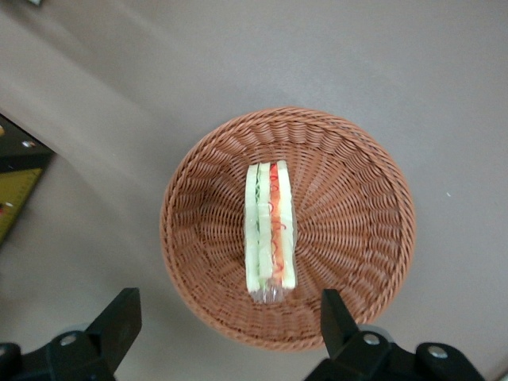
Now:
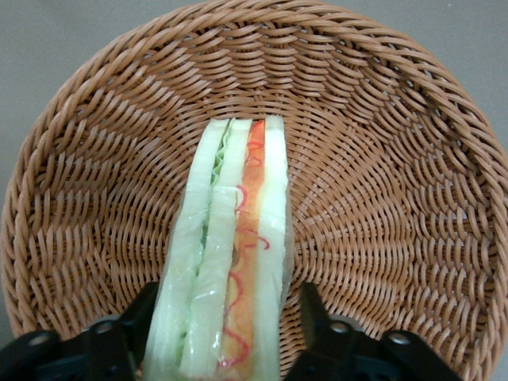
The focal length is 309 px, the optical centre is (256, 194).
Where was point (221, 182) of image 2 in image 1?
[261, 201]
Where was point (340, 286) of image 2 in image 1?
[329, 242]
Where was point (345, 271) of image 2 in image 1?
[331, 233]
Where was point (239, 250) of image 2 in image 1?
[273, 231]
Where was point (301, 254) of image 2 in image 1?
[305, 227]
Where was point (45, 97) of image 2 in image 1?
[158, 162]
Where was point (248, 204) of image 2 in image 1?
[274, 210]
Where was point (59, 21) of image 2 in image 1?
[160, 121]
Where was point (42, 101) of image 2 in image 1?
[157, 165]
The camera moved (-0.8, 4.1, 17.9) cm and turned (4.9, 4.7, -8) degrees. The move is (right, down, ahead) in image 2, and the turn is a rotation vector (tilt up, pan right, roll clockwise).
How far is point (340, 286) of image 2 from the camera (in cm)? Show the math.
Same point in image 1: (329, 242)
Lens distortion: small
Corrected for the turn = (329, 242) rotated by (-4.9, -4.7, 8) degrees = (295, 277)
Disparity in x = 295 - 340 = -45 px
Pixels from centre = 295 - 256 = 39 px
Depth = (focal length × move right - pixels from centre × move ahead) / disparity = (309 × (-0.8) - 39 × 17.9) / (-45) = (-247.2 - 698.1) / (-45) = -945.3 / (-45) = 21.0 cm
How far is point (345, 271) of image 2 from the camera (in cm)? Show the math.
Same point in image 1: (331, 233)
Lens distortion: small
Corrected for the turn = (331, 233) rotated by (-4.9, -4.7, 8) degrees = (298, 268)
Disparity in x = 298 - 345 = -47 px
Pixels from centre = 298 - 256 = 42 px
Depth = (focal length × move right - pixels from centre × move ahead) / disparity = (309 × (-0.8) - 42 × 17.9) / (-47) = (-247.2 - 751.8) / (-47) = -999 / (-47) = 21.3 cm
